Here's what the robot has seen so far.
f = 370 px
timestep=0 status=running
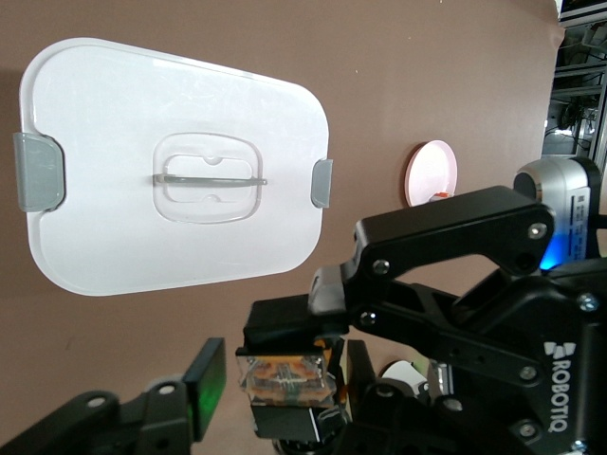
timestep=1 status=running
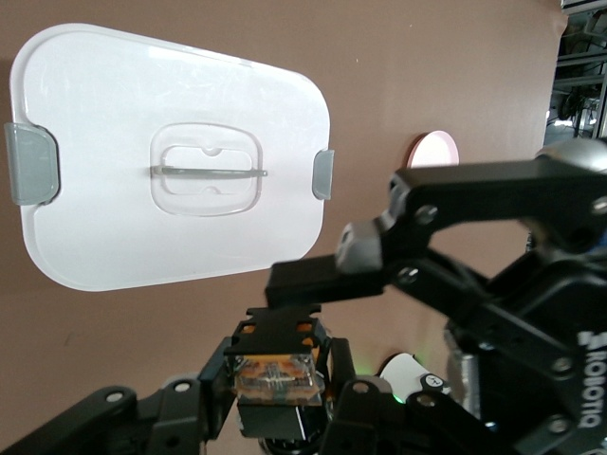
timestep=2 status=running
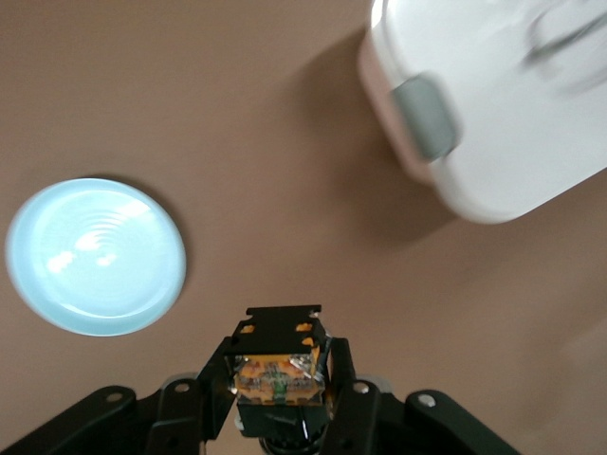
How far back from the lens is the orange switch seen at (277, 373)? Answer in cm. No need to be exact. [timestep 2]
12 centimetres.
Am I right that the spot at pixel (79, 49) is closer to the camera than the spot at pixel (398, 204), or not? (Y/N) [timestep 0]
Y.
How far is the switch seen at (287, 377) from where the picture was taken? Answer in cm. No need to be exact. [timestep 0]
13 centimetres.
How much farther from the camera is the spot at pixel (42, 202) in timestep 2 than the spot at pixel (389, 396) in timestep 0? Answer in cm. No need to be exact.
28 centimetres.
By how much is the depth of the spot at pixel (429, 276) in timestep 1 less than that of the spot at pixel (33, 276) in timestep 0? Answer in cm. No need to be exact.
34 centimetres.
